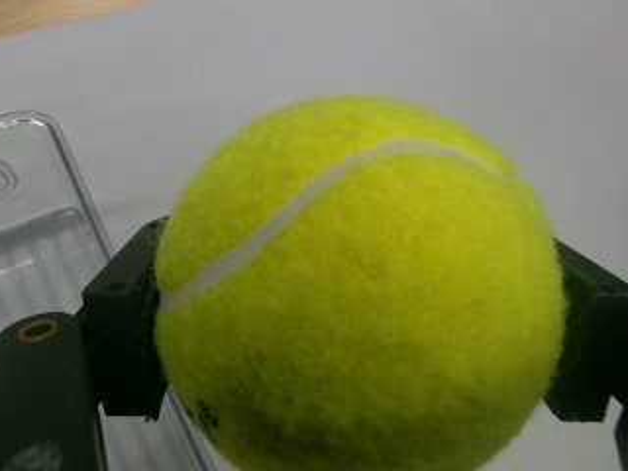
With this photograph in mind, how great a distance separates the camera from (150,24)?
0.256 m

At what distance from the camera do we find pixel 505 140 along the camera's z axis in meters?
0.310

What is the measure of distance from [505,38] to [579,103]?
0.078m

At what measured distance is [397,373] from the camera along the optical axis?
0.048m

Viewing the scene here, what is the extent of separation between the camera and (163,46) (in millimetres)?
253

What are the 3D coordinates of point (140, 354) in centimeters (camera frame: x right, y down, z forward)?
(-2.9, 2.0, 7.0)

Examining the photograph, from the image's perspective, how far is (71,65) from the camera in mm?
233

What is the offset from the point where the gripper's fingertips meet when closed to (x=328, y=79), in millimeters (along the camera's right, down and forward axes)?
(6, -105, 169)

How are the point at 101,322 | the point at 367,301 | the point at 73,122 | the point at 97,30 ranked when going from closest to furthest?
the point at 367,301 < the point at 101,322 < the point at 73,122 < the point at 97,30

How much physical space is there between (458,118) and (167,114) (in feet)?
0.640

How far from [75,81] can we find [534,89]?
32.3 centimetres

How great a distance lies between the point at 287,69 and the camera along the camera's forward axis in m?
0.274

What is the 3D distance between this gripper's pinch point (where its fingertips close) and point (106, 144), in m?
0.169

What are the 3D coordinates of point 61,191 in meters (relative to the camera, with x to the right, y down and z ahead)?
(-0.128, -0.022, 0.208)

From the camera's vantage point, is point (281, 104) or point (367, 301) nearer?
point (367, 301)

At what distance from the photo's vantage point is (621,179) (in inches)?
13.10

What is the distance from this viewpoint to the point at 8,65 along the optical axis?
0.732 ft

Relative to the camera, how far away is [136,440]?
184 millimetres

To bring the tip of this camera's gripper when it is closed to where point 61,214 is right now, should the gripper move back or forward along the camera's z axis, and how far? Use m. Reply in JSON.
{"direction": "forward", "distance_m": 0.093}

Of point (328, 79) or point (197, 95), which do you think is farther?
point (328, 79)

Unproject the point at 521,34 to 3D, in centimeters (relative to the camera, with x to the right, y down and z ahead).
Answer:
(16.8, -16.4, 35.5)

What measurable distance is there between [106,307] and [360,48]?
0.279 metres

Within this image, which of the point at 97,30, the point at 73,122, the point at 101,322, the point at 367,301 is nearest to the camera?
the point at 367,301

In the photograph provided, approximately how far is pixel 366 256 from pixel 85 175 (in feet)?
0.693

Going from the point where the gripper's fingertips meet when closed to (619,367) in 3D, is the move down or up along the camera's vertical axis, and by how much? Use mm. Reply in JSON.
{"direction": "down", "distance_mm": 21}

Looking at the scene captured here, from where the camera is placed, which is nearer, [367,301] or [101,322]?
[367,301]
